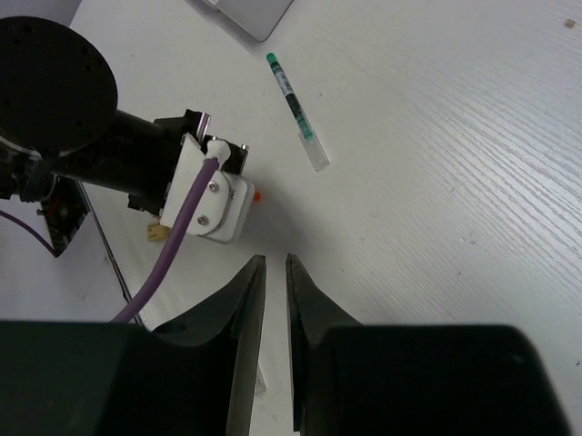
In terms of distance to the camera, which is greater: the surface at 120,249 or the surface at 59,178?
the surface at 59,178

Camera-to-surface at 55,312 range? Give it in centimetres.
56.4 cm

Checking: how far is the surface at 83,99 from my camera right now? Give it in centimetres.
16.1 cm

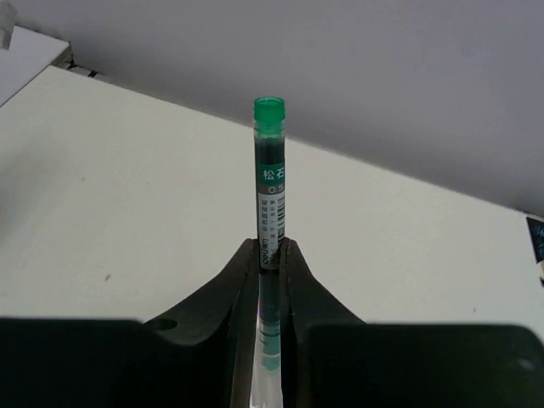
In terms of distance to the camera, which is greater: the surface at 142,141 or the surface at 42,192?
the surface at 142,141

Camera-to-surface at 535,105 range? Give it in centimetres.
47.3 cm

Checking: how far is the surface at 275,104 from my camera right now? Give it in centimetres.
11.9 cm

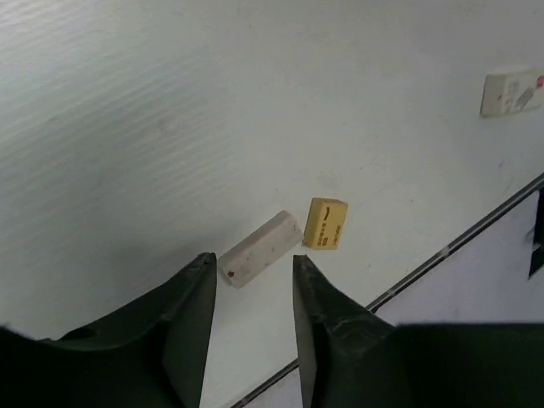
In terms of distance to the camera, which is greater: the surface at 324,308 or the surface at 331,255?
the surface at 331,255

Camera-to-surface at 306,301 range? Give it in centimetres.
10.2 cm

Checking: how far is the surface at 115,14 from my camera right now? Give it in centimetres.
17.2 cm

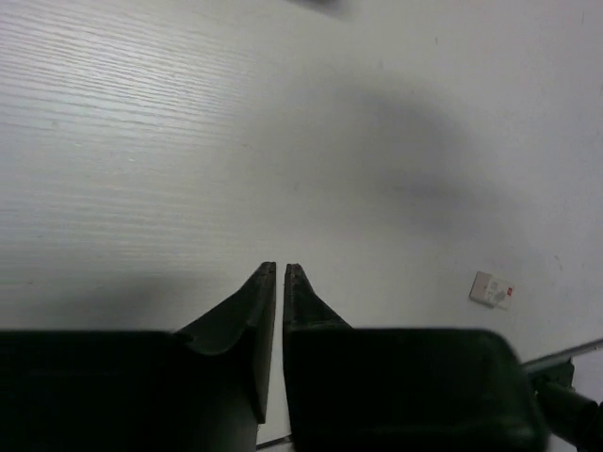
In terms of distance to the camera, which is greater: the surface at 595,166 or the surface at 358,226?
the surface at 595,166

Camera-to-surface at 573,101 range? Give it in centimetres.
45.5 cm

Checking: how far is the surface at 268,280 from my camera right now? Give it in centimetres.
12.0 cm

